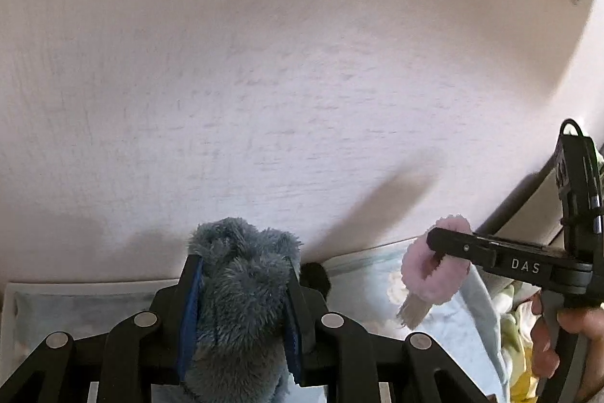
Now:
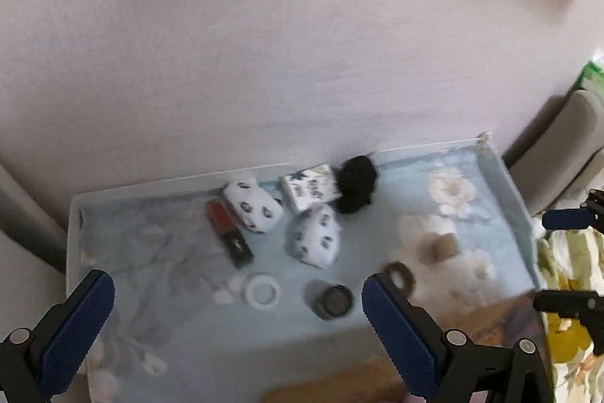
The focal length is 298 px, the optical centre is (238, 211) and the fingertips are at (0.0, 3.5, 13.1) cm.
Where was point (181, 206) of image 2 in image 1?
[118, 309]
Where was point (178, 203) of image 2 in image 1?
[116, 305]
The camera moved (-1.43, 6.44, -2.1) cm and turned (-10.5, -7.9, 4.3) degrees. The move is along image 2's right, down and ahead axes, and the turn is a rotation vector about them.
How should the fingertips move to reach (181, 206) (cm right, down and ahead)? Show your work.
Same point in image 1: (118, 309)
Lens distortion: too large to triangulate
Depth by eye ≈ 35.2 cm
Right of the camera ≈ -6.9 cm
Down from the camera ≈ -0.5 cm
Offset = (right, down, depth) - fingertips = (-6.9, -0.5, 35.2) - (0.0, 3.5, 13.1) = (-6.9, -4.0, 22.1) cm
Between the fingers? no
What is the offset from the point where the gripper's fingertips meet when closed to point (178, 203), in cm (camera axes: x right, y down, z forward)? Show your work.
Same point in image 1: (116, 305)
Lens distortion: too large to triangulate
Depth by eye ≈ 35.4 cm
Right of the camera = (x - centre x) * depth / focal length = (178 - 238) * 35.4 / 298 = -7.1 cm
Down from the camera = (y - centre y) * depth / focal length = (203 - 211) * 35.4 / 298 = -1.0 cm
Offset = (right, down, depth) - fingertips = (-7.1, -1.0, 35.4) - (0.0, 3.5, 13.1) = (-7.1, -4.5, 22.3) cm
Between the fingers? no
